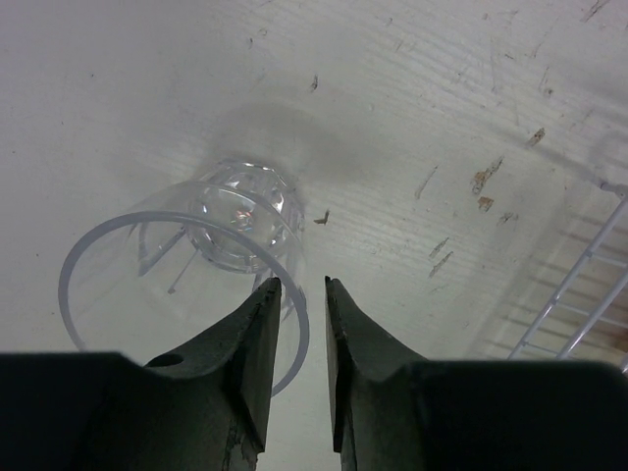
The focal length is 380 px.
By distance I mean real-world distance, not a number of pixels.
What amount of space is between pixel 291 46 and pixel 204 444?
15.7cm

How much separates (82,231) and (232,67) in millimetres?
127

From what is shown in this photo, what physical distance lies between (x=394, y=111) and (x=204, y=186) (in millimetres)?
103

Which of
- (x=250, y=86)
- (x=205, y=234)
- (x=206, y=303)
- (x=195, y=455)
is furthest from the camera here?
(x=206, y=303)

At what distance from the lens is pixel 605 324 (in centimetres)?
22.2

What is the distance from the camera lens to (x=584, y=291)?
0.698 feet

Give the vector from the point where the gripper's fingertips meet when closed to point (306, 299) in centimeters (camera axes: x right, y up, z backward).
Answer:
(0.0, -1.2, -8.1)

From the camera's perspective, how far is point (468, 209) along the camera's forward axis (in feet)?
0.641

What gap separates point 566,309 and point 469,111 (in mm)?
132

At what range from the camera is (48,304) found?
24.1 centimetres

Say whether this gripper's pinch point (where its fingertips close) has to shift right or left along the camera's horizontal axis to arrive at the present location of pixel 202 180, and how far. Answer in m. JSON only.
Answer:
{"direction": "left", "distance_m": 0.053}

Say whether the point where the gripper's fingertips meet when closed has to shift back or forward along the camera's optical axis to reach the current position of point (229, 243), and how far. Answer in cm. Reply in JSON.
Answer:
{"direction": "forward", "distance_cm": 6.8}

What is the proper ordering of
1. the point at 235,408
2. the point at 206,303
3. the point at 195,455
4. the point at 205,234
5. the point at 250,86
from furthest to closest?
the point at 206,303
the point at 205,234
the point at 250,86
the point at 235,408
the point at 195,455

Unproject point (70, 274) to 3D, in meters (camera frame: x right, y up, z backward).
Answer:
(-0.152, -0.022, -0.229)

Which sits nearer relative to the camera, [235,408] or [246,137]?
[235,408]

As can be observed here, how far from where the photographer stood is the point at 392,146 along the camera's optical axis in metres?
0.184

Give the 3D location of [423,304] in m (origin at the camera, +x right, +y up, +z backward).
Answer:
(0.060, -0.039, -0.224)

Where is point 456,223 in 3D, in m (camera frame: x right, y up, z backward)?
(0.071, 0.008, -0.199)

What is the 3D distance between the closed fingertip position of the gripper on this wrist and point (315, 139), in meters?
0.081

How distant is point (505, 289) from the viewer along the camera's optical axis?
215mm

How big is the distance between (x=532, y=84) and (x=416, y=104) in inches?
1.99

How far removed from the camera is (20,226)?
0.217 m

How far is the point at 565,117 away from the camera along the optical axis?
0.172 m

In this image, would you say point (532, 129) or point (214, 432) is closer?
point (214, 432)

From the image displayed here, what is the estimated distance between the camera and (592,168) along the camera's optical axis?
0.597 feet

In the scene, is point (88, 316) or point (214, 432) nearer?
point (214, 432)

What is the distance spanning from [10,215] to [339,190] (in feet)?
0.610
